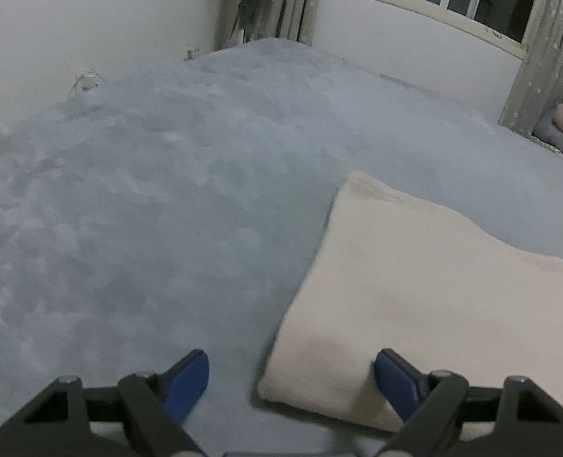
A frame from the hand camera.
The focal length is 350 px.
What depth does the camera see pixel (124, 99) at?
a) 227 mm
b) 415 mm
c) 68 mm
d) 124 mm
b)
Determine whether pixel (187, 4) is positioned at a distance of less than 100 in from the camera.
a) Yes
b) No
a)
